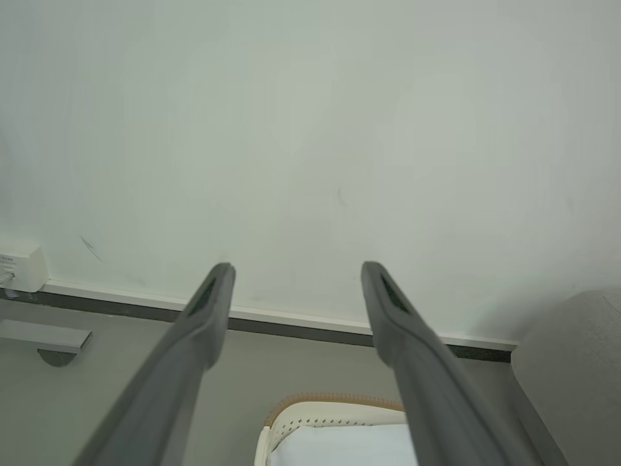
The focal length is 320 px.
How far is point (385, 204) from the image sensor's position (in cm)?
59.4

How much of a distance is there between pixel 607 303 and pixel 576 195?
201 millimetres

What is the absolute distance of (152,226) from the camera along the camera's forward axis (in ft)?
1.938

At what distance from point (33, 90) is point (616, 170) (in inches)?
39.54

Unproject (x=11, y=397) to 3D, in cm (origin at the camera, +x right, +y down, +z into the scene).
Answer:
(-51.8, 28.6, 48.1)

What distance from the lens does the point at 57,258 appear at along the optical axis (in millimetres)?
613

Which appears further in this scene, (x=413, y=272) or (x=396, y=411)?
(x=413, y=272)

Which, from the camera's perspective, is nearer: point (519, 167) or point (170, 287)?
point (519, 167)

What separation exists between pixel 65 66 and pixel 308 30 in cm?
37.4

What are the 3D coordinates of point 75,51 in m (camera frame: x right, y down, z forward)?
(-0.351, -0.273, 0.448)

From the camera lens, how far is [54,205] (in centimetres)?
56.0

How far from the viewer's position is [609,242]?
2.150 feet

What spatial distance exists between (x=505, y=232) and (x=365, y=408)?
0.432m

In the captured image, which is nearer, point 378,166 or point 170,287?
point 378,166

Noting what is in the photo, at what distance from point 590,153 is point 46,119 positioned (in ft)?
3.045

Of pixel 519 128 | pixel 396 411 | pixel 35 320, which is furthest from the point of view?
pixel 35 320

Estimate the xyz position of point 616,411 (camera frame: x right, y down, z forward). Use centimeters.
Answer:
(44.1, 25.6, 44.1)

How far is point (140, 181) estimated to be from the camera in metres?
0.548

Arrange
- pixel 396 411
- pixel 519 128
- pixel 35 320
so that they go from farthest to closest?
pixel 35 320 > pixel 519 128 > pixel 396 411

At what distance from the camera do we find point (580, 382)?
0.503m

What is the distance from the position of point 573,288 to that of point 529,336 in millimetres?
184

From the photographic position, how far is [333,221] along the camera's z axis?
1.988 feet

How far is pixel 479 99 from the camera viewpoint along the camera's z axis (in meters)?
0.514
